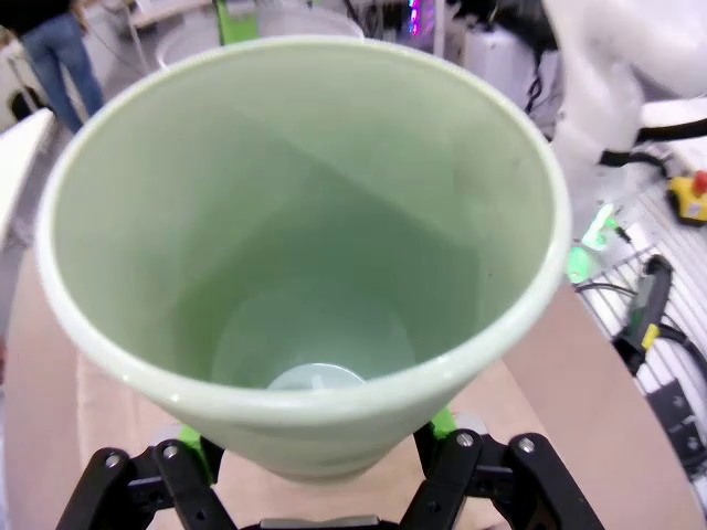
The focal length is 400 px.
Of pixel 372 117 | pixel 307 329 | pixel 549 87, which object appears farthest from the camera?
pixel 549 87

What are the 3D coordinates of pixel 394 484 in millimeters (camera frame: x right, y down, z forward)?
(35, 148, 254)

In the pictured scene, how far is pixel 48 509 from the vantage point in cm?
24.1

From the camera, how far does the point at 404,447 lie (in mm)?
269

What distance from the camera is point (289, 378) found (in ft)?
0.607

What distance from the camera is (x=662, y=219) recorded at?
0.565 metres

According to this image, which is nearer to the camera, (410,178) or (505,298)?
(505,298)

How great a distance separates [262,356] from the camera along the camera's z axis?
0.573 ft

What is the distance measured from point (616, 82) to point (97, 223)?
0.518 metres

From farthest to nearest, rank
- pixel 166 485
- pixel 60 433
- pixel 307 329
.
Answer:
1. pixel 60 433
2. pixel 307 329
3. pixel 166 485

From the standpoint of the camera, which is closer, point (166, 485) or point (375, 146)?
point (166, 485)

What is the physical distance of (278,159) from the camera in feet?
0.402

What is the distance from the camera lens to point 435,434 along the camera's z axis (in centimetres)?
10.9

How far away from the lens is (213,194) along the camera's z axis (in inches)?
4.72

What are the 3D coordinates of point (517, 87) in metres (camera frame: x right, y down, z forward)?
(0.883, -0.953, 1.774)

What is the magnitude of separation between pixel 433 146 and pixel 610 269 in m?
0.547

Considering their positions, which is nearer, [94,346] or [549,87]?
[94,346]

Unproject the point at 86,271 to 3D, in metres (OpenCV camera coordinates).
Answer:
(-0.056, -0.001, 0.074)

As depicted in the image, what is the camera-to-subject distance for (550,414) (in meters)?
0.276

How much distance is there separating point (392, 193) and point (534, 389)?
9.68 inches

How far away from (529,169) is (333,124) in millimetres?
61

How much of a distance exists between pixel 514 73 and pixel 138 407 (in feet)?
6.748

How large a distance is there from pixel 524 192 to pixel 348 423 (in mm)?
61
